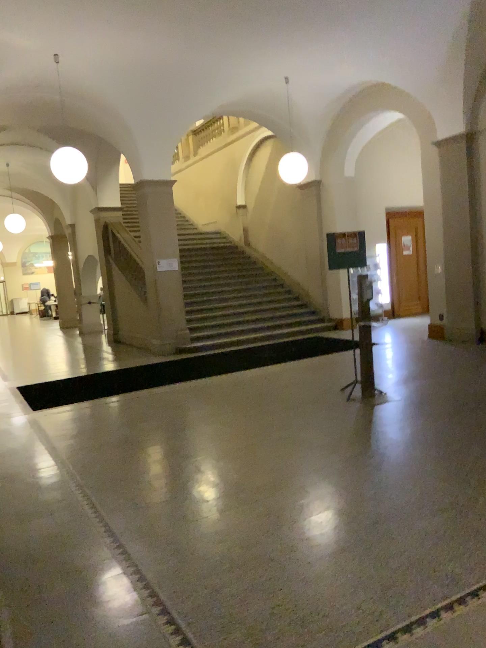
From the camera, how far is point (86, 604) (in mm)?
2494

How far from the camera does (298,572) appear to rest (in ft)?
8.63

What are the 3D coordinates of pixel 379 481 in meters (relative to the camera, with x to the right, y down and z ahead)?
(0.92, 1.10, 3.62)

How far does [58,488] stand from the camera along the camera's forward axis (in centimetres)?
392

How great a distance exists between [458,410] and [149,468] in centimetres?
282

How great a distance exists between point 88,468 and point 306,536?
6.71ft

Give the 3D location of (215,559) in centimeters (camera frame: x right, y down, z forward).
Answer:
(-14, 125, 280)

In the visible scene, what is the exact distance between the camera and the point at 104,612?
2426 millimetres

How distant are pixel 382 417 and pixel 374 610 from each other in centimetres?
275

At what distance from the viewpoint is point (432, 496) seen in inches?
132

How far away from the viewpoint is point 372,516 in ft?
10.3

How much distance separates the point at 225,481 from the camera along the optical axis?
3.83 metres

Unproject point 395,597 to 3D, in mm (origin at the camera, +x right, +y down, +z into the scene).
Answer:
(675, 1237, 2383)

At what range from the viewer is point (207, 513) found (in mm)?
3328

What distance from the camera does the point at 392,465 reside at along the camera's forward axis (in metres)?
3.86
